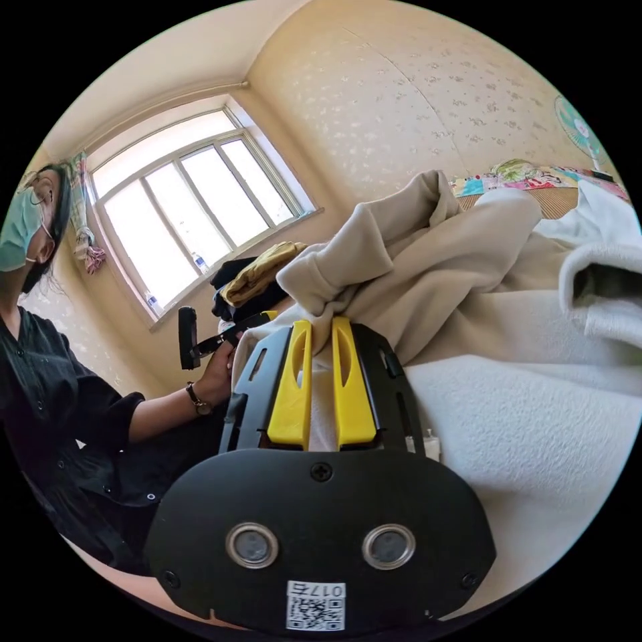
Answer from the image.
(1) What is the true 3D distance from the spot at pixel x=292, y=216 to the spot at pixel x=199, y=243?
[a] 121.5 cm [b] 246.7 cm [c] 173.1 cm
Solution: [a]
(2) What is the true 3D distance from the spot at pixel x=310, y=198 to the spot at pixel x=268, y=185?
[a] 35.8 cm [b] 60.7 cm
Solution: [b]
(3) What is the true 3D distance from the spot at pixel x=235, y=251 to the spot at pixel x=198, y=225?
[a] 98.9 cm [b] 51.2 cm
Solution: [b]
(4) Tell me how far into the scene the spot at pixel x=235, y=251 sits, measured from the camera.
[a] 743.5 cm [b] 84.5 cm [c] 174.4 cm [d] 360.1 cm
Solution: [c]
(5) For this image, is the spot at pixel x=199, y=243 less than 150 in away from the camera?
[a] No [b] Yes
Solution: [b]
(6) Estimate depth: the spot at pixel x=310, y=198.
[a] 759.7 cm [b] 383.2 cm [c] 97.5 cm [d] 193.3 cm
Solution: [d]
